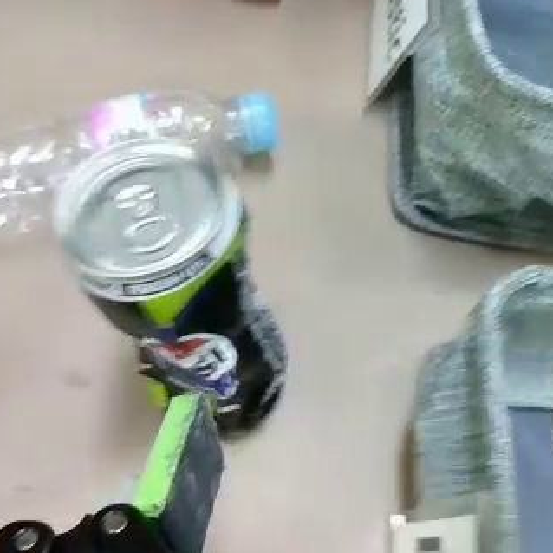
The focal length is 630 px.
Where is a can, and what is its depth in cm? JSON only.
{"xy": [148, 214], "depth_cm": 17.4}
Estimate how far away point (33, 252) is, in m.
0.30
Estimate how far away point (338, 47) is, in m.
0.41
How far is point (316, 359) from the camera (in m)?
0.29
